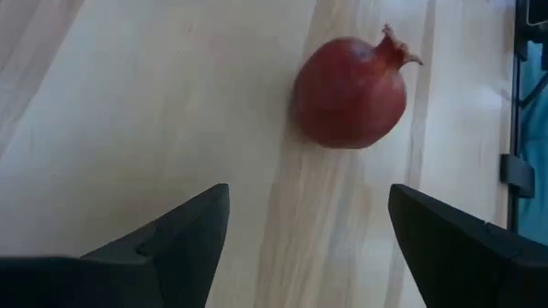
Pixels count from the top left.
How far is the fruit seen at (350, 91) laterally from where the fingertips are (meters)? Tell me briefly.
Should be 0.013m right.
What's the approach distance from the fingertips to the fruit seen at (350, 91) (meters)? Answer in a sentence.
The fruit seen at (350, 91) is 0.016m ahead.
